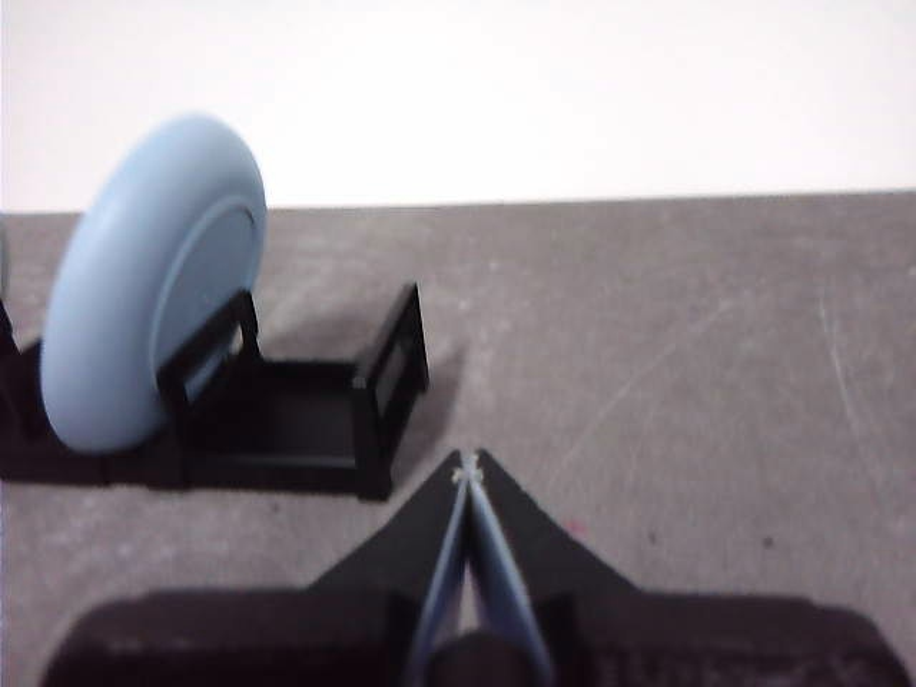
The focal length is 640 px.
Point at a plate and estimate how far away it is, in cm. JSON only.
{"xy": [166, 242], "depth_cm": 29.6}
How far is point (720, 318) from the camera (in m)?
0.49
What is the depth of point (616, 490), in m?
0.34
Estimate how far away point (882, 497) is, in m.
0.33
